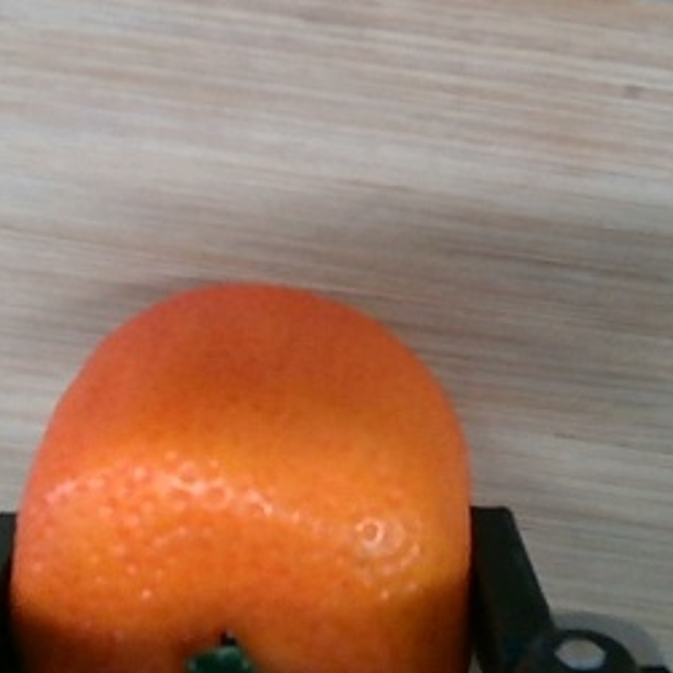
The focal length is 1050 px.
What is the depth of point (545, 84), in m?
0.162
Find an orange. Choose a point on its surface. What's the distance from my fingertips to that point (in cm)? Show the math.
Where the fingertips would meet: pixel (254, 602), depth ~ 16.4 cm
Orange: pixel (243, 545), depth ~ 12.3 cm
Ahead = object depth - fingertip depth = 12.3 - 16.4 = -4.1 cm
Right of the fingertips ~ 0.1 cm
Down from the fingertips ~ -2.2 cm
Distance = sqrt(ahead**2 + right**2 + down**2) = sqrt((-4.1)**2 + 0.1**2 + (-2.2)**2) = 4.7 cm
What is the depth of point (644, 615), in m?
0.181
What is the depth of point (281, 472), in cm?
12.5
